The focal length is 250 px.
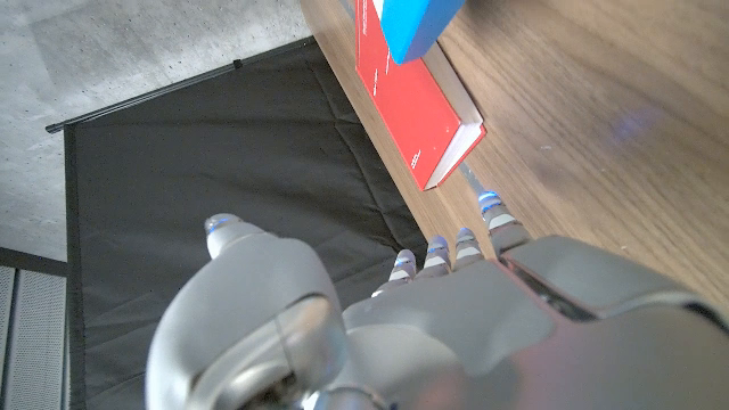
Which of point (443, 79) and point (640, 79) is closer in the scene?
point (640, 79)

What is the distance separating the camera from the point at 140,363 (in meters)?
0.558

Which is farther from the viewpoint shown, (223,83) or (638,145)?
(223,83)

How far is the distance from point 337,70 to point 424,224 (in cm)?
49.4

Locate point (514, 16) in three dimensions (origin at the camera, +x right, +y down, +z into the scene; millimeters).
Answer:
(108, -134, 183)

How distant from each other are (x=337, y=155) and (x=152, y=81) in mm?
731

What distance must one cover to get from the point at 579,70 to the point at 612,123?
36 mm

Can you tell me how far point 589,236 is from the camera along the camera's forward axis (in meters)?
0.193

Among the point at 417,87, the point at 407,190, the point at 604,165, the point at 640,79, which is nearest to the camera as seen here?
the point at 640,79

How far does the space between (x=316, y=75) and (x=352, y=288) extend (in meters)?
0.624

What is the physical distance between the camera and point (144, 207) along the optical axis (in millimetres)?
690

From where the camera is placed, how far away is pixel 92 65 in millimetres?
771

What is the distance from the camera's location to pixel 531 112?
0.653 feet

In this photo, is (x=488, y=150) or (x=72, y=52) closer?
(x=488, y=150)

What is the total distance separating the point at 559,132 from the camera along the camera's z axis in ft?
0.605

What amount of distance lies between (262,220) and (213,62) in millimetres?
634

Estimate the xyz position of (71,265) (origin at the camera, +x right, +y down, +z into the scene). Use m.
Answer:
(-0.753, 0.114, 0.646)

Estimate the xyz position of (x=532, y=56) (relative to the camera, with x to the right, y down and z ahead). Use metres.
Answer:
(0.120, -0.107, 0.182)

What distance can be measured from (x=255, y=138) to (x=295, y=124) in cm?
12.1

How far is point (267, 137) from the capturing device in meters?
0.736

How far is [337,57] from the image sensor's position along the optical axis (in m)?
0.677

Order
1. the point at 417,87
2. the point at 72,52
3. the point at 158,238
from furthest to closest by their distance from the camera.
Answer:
the point at 72,52, the point at 158,238, the point at 417,87

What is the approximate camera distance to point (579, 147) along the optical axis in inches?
6.90
